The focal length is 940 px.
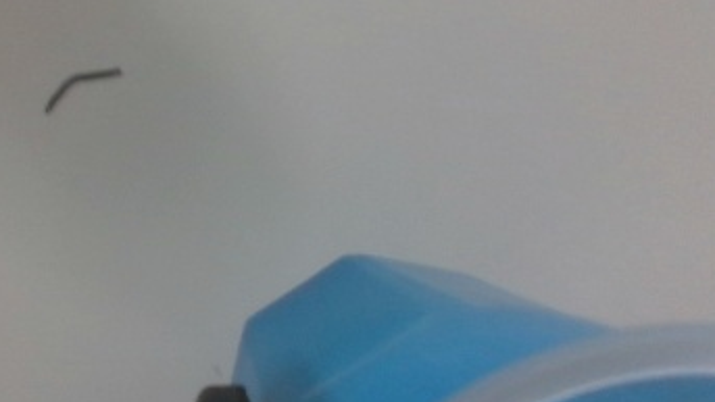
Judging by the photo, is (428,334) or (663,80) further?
(663,80)

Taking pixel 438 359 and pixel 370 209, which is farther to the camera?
pixel 370 209

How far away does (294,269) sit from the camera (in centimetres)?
18.8

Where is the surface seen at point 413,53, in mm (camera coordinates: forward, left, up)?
(190, -11, 29)

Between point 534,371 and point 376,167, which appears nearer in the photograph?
point 534,371

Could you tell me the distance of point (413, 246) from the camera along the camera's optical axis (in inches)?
7.55

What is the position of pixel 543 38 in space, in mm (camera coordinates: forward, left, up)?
(195, -37, 32)

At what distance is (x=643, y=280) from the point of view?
0.658 feet

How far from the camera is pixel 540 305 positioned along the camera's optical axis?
0.645 feet

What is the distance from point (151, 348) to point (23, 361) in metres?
0.025

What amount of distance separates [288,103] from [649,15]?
0.075 metres

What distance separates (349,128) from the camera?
0.188m

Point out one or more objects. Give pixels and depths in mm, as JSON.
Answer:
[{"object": "cup", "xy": [492, 378], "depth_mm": 163}]

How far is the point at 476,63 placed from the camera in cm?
19.2

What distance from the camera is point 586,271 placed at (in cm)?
19.8

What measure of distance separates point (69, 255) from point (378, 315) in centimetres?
6.1

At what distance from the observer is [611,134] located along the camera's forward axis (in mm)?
198

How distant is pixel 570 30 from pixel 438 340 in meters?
0.070
